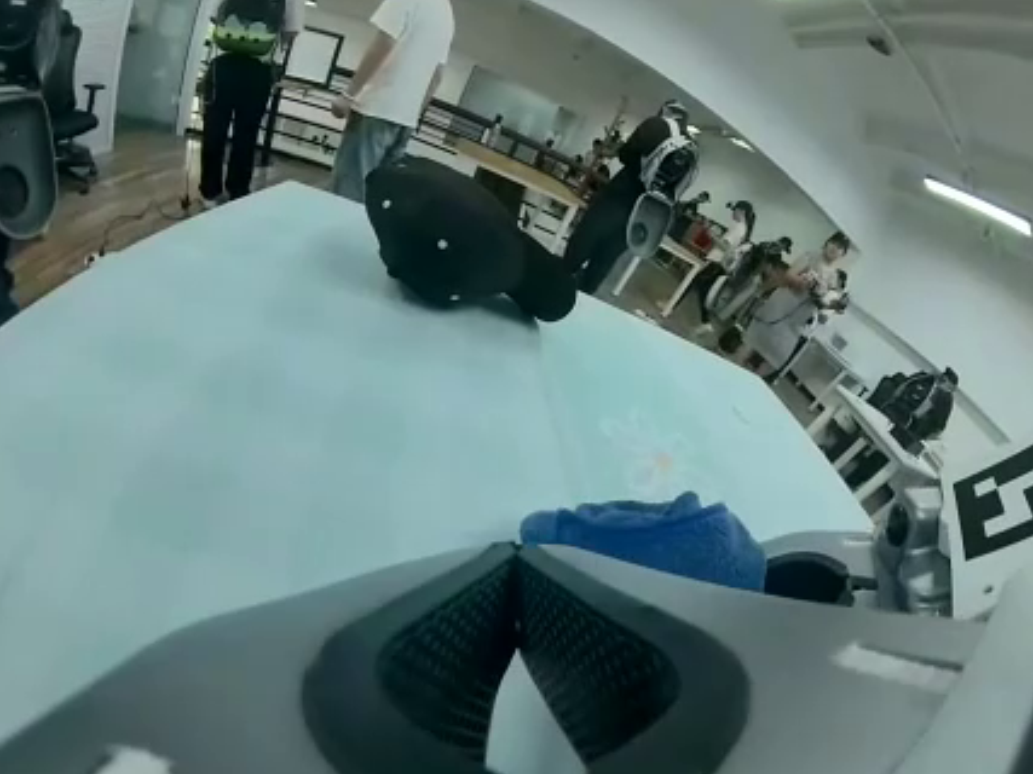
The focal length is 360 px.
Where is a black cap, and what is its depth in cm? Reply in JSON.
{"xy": [451, 243], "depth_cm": 33.0}
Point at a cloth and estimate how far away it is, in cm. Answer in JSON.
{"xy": [688, 540], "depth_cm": 13.6}
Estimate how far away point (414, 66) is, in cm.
126.4
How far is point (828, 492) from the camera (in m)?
0.526
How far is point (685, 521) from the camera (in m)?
0.139
